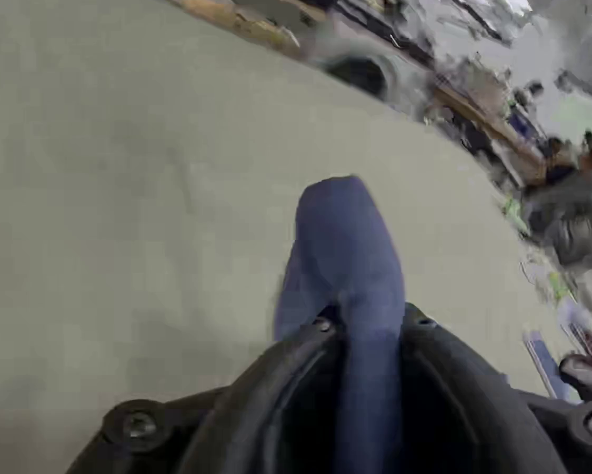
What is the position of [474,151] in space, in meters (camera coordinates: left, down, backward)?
(-2.554, -1.173, -3.638)

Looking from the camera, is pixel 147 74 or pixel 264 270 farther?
pixel 147 74

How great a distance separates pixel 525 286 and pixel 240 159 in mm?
652

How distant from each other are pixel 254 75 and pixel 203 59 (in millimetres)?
138

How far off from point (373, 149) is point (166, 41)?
58.2 cm

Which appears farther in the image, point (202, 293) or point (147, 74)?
point (147, 74)

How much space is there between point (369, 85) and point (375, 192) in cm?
100.0

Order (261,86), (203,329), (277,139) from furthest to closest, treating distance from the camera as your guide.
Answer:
(261,86) > (277,139) > (203,329)

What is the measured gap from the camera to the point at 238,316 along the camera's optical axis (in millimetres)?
276

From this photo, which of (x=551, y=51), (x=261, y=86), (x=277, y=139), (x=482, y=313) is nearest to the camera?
(x=482, y=313)

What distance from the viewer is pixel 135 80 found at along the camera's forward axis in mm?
426

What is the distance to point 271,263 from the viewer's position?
1.097ft

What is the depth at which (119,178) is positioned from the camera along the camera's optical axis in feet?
1.00

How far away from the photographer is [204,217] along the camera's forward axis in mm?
332

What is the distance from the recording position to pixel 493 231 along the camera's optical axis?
2.213ft

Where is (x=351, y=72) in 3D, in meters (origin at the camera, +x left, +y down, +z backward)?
(-0.235, -0.759, -1.232)

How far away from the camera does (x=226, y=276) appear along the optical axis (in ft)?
0.98

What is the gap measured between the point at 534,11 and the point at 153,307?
7.85m

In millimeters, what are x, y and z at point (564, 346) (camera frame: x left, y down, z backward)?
(-541, 276, -443)

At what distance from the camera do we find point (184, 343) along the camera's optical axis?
0.780ft

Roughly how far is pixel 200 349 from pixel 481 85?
5.612 feet

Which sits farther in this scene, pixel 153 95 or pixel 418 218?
pixel 418 218

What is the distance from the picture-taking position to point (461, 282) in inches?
18.17
